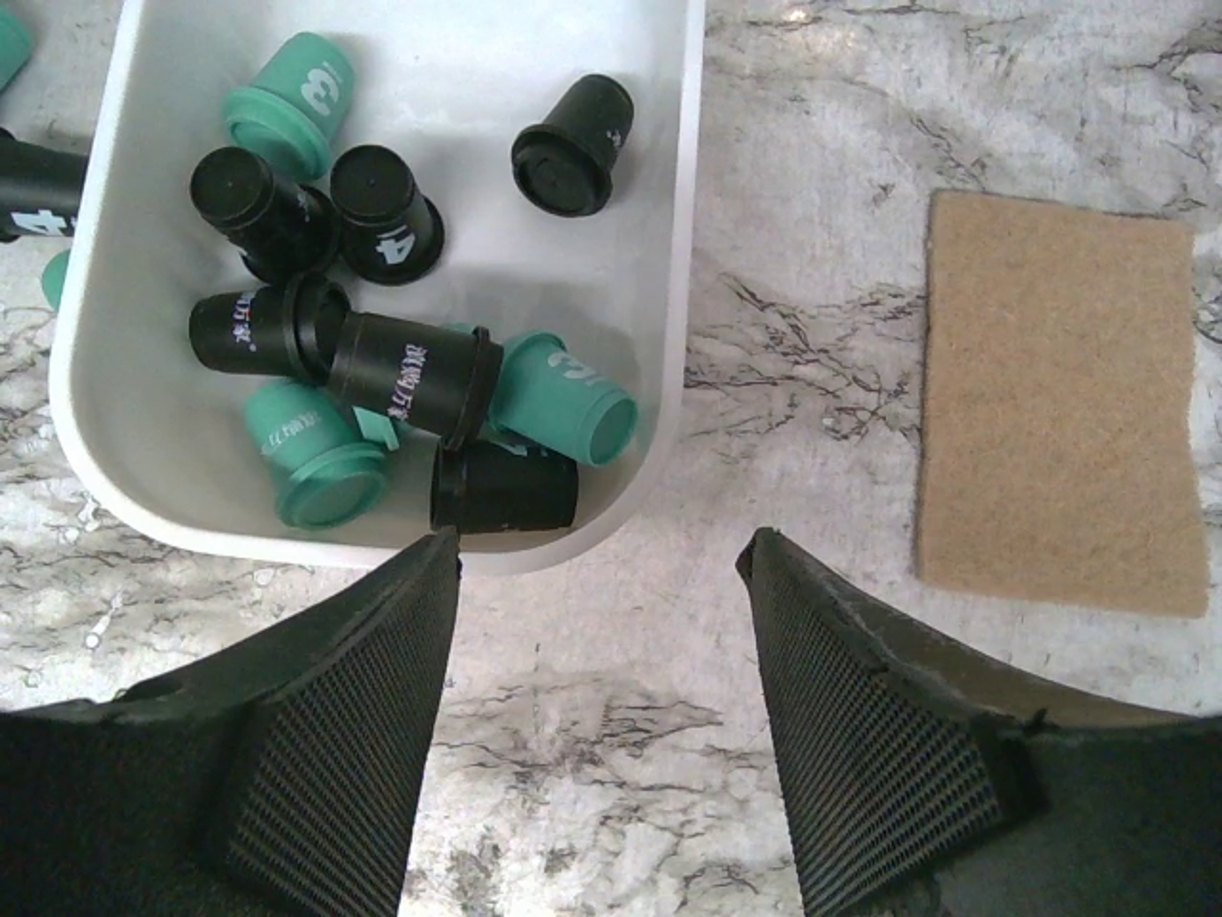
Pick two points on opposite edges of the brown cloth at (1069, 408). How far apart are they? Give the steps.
Real size: about 14.6 cm
Edge pixels: (1060, 600), (1079, 211)
Apparent size = sqrt((1079 - 1060)^2 + (600 - 211)^2) = 389 px
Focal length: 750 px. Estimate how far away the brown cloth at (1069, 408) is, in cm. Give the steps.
Depth = focal length * real size / apparent size = 750 * 14.6 / 389 = 28.1 cm
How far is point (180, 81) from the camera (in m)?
0.226
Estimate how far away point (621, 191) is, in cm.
27.7
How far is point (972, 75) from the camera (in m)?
0.297
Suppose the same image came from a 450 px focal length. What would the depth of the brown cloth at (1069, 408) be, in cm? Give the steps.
Depth = focal length * real size / apparent size = 450 * 14.6 / 389 = 16.9 cm
